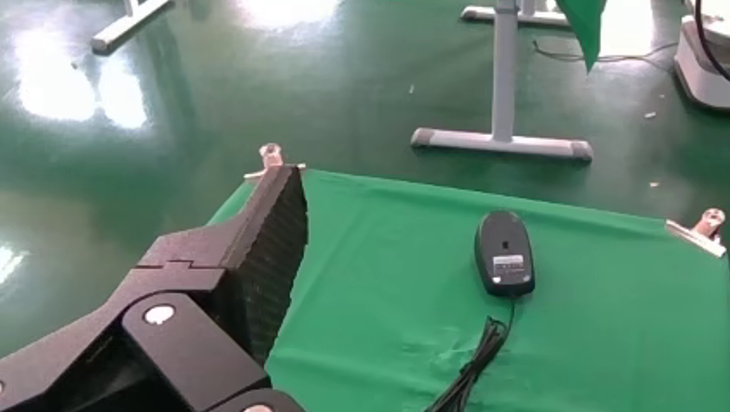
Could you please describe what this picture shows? A black gripper reaches over a table covered in green cloth, where an upside-down black computer mouse lies with its cable bundled, above a shiny green floor.
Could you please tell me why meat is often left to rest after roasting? Resting lets the juices settle back through the meat, so less is lost when it is carved.
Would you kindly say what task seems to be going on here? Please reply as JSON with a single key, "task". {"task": "possibly preparing to pick up a computer mouse with a gripper"}
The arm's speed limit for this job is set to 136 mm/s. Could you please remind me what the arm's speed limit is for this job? The arm's speed limit is 136 mm/s.
Please report the distance between the lens and the mouse located at (504, 252). Answer in centimetres. 93.5 cm
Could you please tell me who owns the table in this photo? Sorry, the photo can't show that.
